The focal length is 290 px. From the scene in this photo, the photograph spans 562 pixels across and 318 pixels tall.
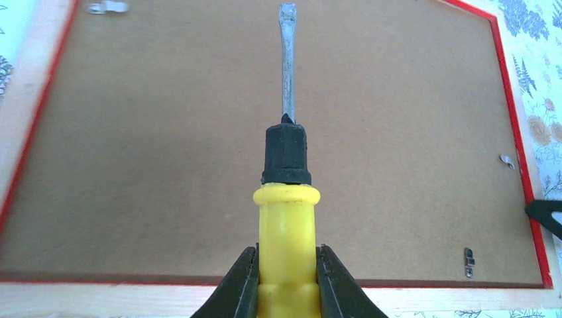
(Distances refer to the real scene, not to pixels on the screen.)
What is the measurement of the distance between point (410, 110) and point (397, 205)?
9.2 centimetres

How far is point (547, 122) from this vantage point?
1.186ft

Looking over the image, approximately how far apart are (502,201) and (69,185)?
353 mm

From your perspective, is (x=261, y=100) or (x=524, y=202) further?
(x=524, y=202)

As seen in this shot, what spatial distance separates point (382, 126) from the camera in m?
0.25

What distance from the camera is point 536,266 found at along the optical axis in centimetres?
26.5

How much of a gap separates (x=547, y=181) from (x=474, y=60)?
0.17 metres

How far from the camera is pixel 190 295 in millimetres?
164

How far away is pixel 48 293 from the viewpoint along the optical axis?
14.3cm

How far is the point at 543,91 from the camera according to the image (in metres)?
0.38

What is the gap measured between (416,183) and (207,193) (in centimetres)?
17.2

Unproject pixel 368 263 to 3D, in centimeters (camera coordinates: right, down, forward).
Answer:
(6.2, 7.6, 20.6)

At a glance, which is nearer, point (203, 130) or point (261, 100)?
point (203, 130)

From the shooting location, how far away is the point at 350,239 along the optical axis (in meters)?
0.21

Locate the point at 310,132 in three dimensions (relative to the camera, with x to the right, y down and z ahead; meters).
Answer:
(0.021, -0.019, 0.218)

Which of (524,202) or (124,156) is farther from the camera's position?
(524,202)

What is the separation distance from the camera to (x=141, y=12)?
0.653ft
